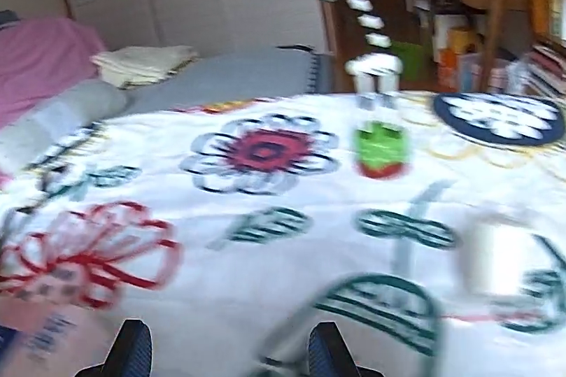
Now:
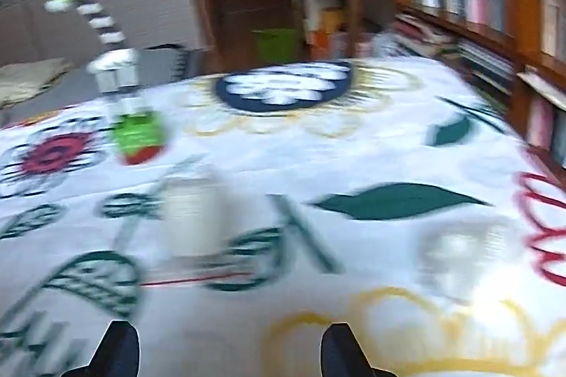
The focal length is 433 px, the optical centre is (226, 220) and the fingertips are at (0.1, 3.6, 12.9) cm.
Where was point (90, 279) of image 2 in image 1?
[375, 305]
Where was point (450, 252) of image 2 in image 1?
out of view
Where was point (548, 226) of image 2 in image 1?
out of view
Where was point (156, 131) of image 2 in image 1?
[405, 147]
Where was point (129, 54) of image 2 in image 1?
[391, 62]
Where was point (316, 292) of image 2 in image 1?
out of view
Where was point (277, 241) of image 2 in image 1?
[558, 286]
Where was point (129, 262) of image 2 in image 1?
[418, 291]
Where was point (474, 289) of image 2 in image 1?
out of view
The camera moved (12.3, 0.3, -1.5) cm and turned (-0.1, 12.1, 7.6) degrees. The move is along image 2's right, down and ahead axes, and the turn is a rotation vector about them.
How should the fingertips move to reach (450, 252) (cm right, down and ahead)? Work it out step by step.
Same point in image 1: out of view, so can't triangulate
Estimated depth ≈ 18.6 cm
Right of the camera ≈ 10.7 cm
Down from the camera ≈ 1.5 cm
From the fingertips = (right, down, depth) − fingertips = (10.7, 1.5, 18.6) − (0.1, 3.6, 12.9) = (10.6, -2.1, 5.7) cm
Would the fingertips close on that exact spot? no
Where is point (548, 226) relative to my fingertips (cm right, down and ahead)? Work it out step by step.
Same point in image 1: out of view, so can't triangulate
Estimated depth ≈ 20.8 cm
Right of the camera ≈ 19.4 cm
Down from the camera ≈ 0.4 cm
From the fingertips = (right, down, depth) − fingertips = (19.4, 0.4, 20.8) − (0.1, 3.6, 12.9) = (19.3, -3.2, 7.9) cm
Would the fingertips close on that exact spot? no
